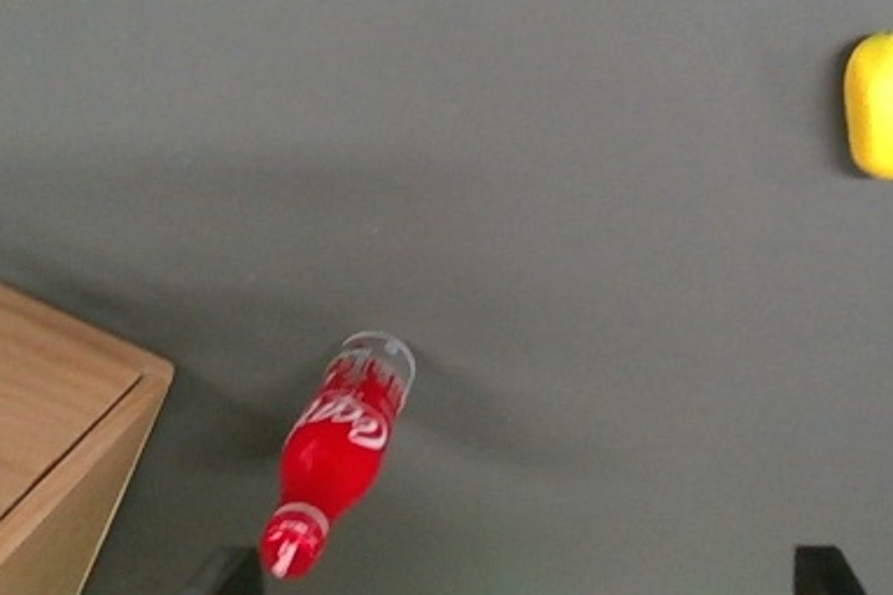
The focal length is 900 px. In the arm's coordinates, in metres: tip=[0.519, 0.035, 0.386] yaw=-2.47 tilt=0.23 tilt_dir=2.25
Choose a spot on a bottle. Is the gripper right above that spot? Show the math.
Bottle: at (339, 439)
Where the gripper would land: (558, 112)
Offset right in the image ≈ -0.117 m
Offset up in the image ≈ -0.149 m
Image right, in the arm's axes = (cos(yaw), sin(yaw)) = (cos(-2.47), sin(-2.47)) = (-0.783, -0.622)
Image up, in the arm's axes = (-sin(yaw), cos(yaw)) = (0.622, -0.783)
Move = offset right · image right + offset up · image up = -0.117 · (-0.783, -0.622) + (-0.149) · (0.622, -0.783) = (-0.001, 0.189) m
Target = tip + move = (0.519, 0.035) + (-0.001, 0.189) = (0.518, 0.224) m
Length of the move = √((-0.001)² + 0.189²) = 0.189 m
Lined up (within 0.02 m)? 0.189 ≥ 0.02, so no
